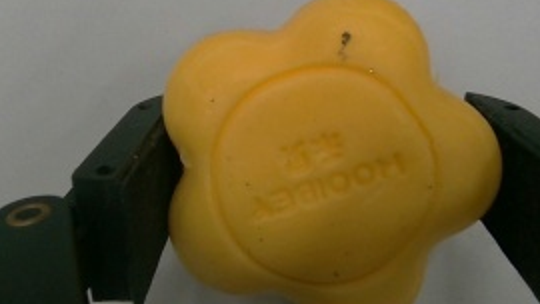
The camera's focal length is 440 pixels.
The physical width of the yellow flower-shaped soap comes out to 5 cm.
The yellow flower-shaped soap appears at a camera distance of 7 cm.
